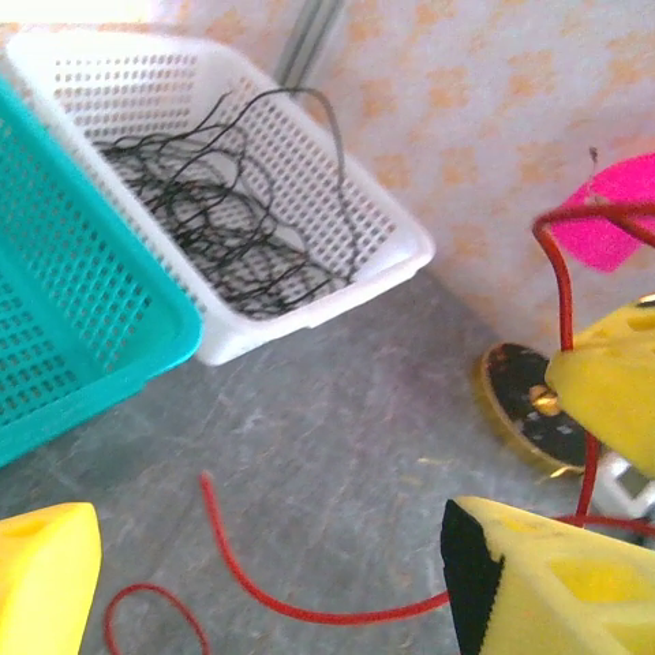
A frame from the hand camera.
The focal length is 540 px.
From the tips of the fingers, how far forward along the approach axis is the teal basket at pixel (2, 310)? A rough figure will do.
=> 29 cm
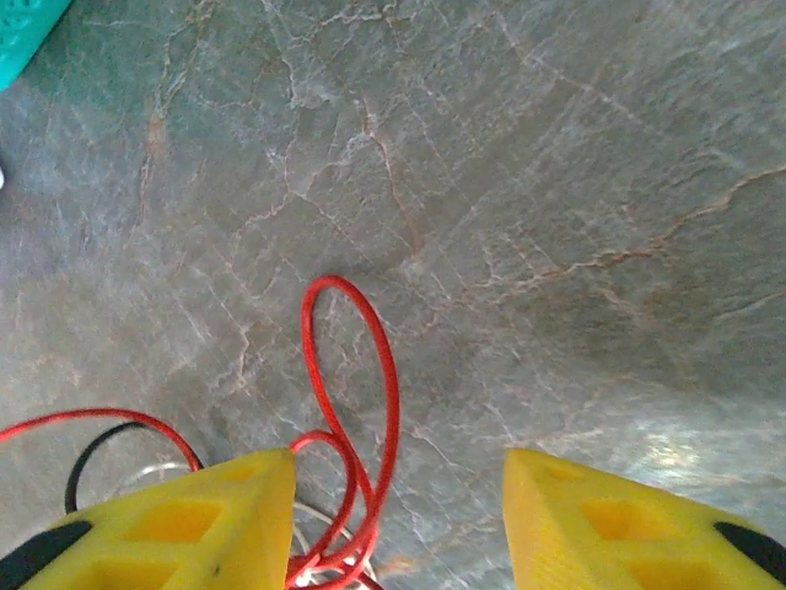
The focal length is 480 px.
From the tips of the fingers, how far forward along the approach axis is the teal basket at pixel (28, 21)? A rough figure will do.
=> 10 cm
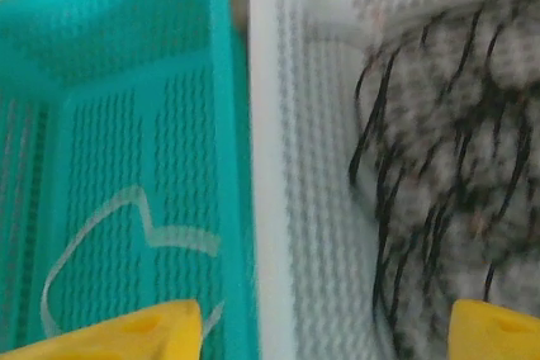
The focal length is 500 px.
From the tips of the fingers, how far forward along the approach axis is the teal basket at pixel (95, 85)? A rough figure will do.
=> 37 cm
